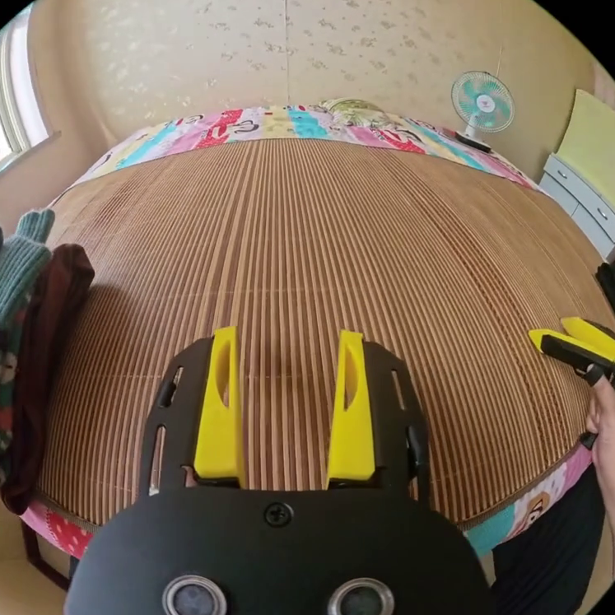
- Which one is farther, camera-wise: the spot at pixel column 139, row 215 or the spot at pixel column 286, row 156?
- Comparing the spot at pixel column 286, row 156 and the spot at pixel column 139, row 215, the more distant object is the spot at pixel column 286, row 156.
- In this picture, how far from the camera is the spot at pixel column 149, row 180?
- The spot at pixel column 149, row 180 is at a depth of 50.9 cm.
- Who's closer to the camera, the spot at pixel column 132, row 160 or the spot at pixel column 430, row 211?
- When the spot at pixel column 132, row 160 and the spot at pixel column 430, row 211 are compared by distance to the camera, the closer is the spot at pixel column 430, row 211.
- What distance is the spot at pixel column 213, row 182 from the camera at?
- Along the camera's viewing axis, the spot at pixel column 213, row 182 is 48.1 cm out.
